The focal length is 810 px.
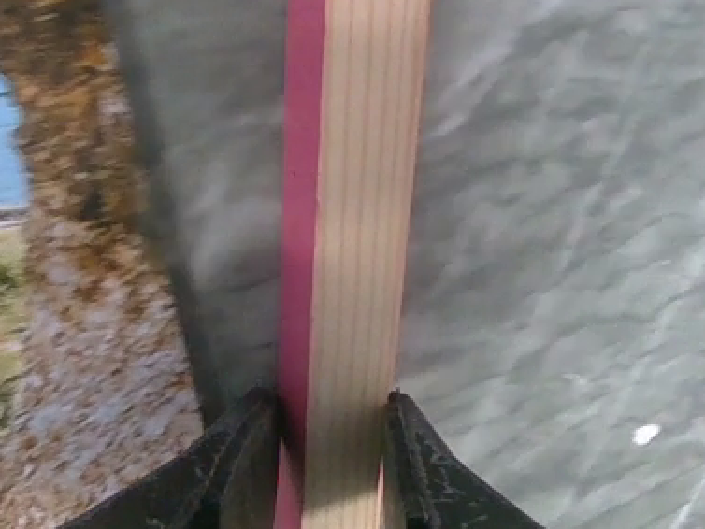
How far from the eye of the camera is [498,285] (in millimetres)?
159

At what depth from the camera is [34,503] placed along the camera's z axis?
14.0 cm

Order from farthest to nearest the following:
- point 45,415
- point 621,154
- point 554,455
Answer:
1. point 554,455
2. point 621,154
3. point 45,415

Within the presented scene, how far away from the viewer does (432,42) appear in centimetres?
13.5

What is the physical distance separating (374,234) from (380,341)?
19mm

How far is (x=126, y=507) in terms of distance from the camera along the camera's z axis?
88 mm

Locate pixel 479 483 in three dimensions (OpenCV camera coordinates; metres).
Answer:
(0.015, 0.027, 0.097)

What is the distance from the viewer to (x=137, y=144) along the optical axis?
0.409ft

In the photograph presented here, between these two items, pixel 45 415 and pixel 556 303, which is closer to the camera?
pixel 45 415

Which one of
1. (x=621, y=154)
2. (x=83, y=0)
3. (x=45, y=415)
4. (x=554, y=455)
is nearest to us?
(x=83, y=0)

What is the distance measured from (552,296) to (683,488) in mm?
79

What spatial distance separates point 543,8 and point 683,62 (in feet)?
0.11

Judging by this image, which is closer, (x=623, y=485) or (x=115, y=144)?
(x=115, y=144)

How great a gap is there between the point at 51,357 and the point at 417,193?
2.68 inches

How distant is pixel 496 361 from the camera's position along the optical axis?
0.546 feet

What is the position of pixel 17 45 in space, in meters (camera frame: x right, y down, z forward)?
(-0.046, -0.030, 0.112)

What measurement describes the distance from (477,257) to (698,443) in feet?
0.29

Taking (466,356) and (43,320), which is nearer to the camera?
(43,320)

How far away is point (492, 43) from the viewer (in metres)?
0.14

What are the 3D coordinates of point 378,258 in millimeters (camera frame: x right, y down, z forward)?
(4, -1, 134)

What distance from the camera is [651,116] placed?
155 mm

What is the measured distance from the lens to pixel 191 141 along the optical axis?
12.8cm

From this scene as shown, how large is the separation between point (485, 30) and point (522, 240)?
0.04 m
